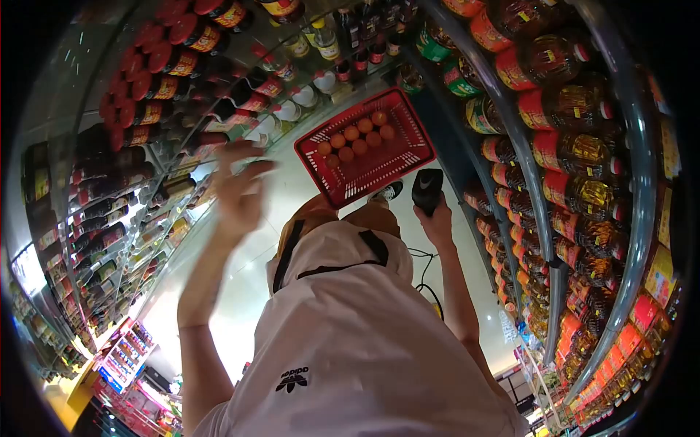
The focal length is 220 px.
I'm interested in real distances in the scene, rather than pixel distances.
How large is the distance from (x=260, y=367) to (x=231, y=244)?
175 mm

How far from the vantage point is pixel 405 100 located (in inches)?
28.43

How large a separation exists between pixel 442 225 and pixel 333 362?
0.38 meters

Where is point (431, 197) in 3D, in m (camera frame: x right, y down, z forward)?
(0.195, -0.068, 0.489)

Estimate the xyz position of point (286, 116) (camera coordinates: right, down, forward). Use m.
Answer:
(-0.256, -0.472, 0.846)

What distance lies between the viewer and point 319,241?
0.50m

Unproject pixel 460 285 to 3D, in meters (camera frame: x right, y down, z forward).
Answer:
(0.266, 0.136, 0.461)

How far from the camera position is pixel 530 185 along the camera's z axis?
1.581ft

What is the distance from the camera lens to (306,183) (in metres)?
1.66

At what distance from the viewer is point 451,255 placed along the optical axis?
18.46 inches

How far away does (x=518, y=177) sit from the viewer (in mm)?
628

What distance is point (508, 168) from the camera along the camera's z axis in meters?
0.68

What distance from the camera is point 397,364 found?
21.2cm

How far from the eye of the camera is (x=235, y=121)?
1.797 ft
